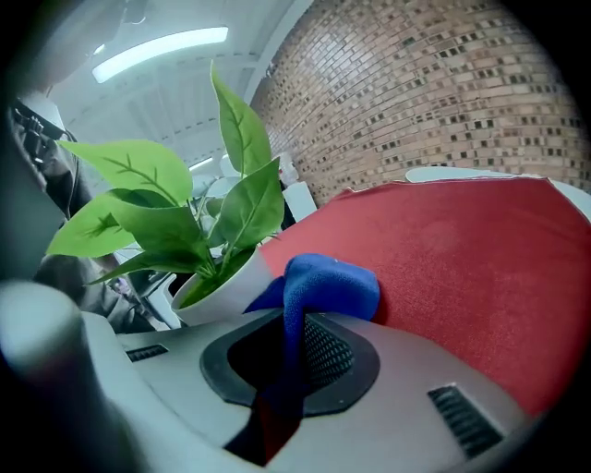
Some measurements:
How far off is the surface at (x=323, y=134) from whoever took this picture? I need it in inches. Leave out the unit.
62.3

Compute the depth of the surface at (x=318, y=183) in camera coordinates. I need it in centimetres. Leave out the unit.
220.8

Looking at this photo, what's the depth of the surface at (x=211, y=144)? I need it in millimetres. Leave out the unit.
3932

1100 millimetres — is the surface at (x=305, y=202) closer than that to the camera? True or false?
False.

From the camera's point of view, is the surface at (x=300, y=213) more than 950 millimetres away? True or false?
True.

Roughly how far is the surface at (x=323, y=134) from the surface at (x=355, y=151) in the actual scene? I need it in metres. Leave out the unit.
0.523

